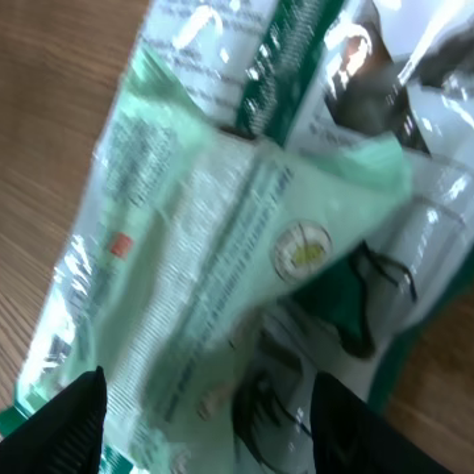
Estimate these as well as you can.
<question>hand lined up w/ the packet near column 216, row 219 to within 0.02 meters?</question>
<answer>No.</answer>
